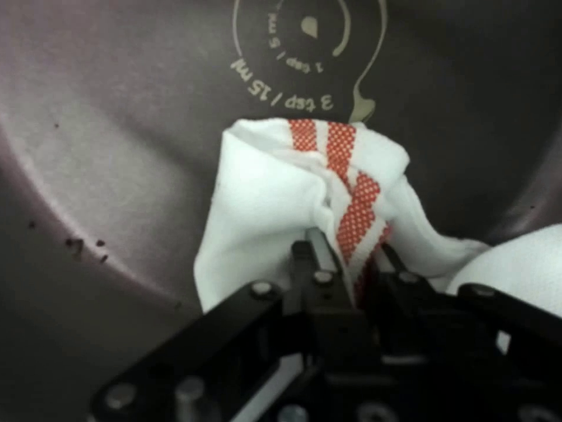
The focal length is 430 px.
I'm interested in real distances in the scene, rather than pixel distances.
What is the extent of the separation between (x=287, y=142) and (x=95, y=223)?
0.081 meters

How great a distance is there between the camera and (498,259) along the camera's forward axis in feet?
0.523

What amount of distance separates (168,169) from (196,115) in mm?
24

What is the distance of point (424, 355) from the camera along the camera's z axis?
10.5 cm

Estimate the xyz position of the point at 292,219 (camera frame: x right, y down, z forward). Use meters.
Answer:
(0.004, 0.003, 0.160)

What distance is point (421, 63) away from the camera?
17.0cm

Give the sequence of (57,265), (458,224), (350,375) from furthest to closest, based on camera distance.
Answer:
(458,224) > (57,265) > (350,375)

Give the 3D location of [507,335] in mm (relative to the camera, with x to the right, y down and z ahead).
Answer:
(62, 34, 121)

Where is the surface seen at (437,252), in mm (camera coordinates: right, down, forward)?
(58, 15, 163)

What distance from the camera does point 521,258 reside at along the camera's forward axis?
158 mm

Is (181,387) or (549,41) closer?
(181,387)

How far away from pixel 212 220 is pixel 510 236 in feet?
0.395

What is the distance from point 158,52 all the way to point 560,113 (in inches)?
6.21

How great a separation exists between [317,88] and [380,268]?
0.239ft

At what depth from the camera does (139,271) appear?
172mm

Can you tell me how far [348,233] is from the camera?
0.156m

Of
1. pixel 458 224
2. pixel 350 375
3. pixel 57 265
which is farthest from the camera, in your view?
pixel 458 224

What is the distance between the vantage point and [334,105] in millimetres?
169

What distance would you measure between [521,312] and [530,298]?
0.042 meters

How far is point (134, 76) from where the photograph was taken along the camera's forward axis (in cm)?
15.6

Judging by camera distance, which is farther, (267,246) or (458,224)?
(458,224)

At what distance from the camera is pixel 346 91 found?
169mm

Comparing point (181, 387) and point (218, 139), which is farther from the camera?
point (218, 139)
